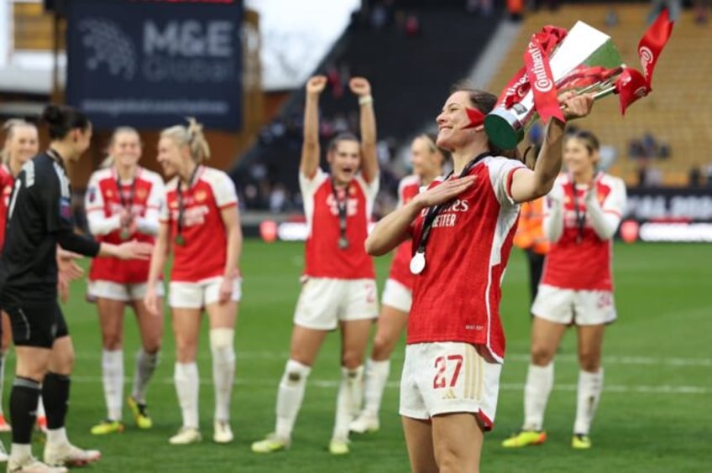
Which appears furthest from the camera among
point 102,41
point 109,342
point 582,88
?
point 102,41

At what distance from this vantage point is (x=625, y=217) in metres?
72.8

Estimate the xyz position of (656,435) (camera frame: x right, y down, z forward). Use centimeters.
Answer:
(226, 150, 2114)

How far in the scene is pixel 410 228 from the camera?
12.2m

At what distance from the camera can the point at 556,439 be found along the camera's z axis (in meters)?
21.0

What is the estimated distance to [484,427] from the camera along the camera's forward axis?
11819mm

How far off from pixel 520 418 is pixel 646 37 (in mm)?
12398

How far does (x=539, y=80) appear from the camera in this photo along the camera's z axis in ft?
34.6

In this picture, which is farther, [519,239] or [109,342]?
[519,239]

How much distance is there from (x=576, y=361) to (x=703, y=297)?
46.8ft

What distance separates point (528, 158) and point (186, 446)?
8.04m

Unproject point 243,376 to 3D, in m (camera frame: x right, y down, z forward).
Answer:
(-1.12, 1.39, 27.88)

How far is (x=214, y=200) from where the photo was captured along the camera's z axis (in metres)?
20.7

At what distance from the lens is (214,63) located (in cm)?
6160

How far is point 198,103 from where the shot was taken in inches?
2435

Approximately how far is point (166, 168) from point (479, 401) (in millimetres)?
9306

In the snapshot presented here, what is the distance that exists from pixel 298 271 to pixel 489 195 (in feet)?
138

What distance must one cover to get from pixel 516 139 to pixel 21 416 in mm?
7018

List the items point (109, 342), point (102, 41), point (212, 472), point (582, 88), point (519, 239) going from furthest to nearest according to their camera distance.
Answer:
point (102, 41) → point (519, 239) → point (109, 342) → point (212, 472) → point (582, 88)

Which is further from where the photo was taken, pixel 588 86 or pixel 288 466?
pixel 288 466

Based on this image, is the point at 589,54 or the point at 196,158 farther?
the point at 196,158

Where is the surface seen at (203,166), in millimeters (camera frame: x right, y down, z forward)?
(-1136, -523, 20914)

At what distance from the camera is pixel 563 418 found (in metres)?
23.0
